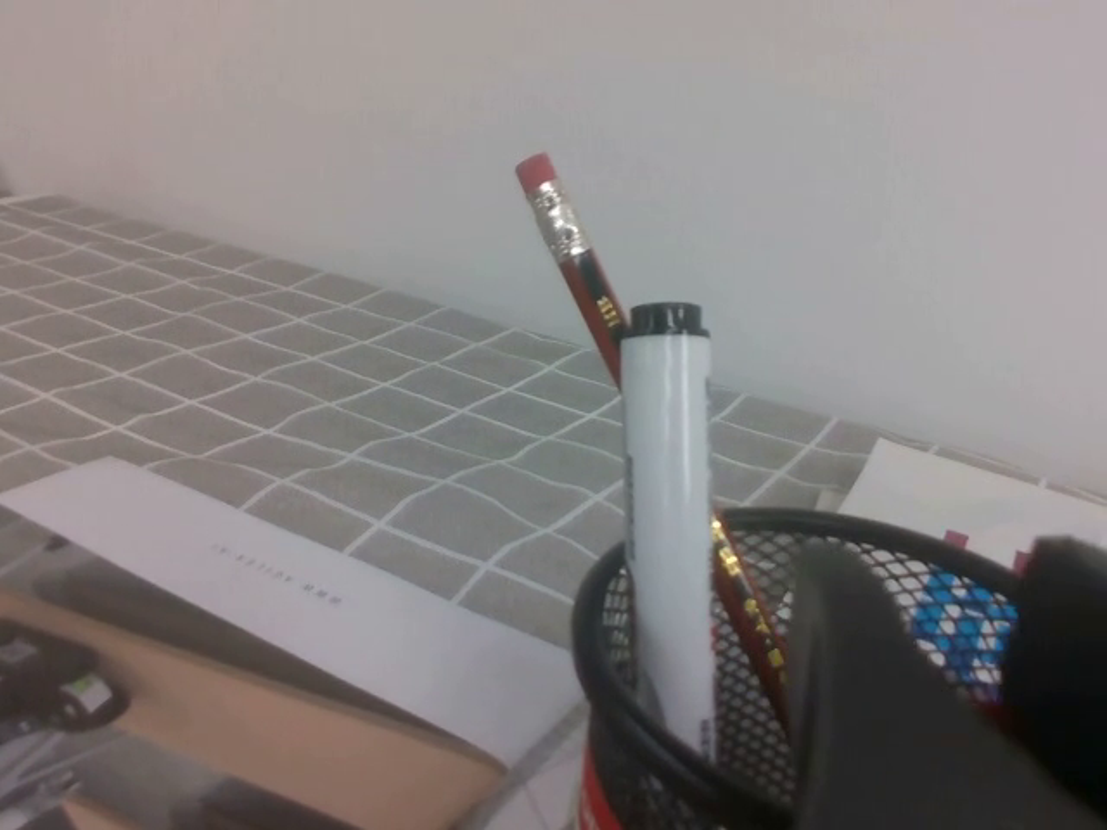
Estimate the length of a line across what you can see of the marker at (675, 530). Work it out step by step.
True size: about 1.3 cm
Edge pixels: (629, 531), (710, 530)
Size in the image = sqrt((710 - 629)^2 + (531 - 530)^2) = 81 px
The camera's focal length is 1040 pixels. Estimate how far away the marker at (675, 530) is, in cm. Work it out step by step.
Depth = focal length * true size / size in the image = 1040 * 1.3 / 81 = 16.7 cm
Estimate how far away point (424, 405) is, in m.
0.495
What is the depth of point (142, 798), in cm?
23.0
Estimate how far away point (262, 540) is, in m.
0.335
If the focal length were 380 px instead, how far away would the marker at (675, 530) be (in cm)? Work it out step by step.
Depth = focal length * true size / size in the image = 380 * 1.3 / 81 = 6.1 cm
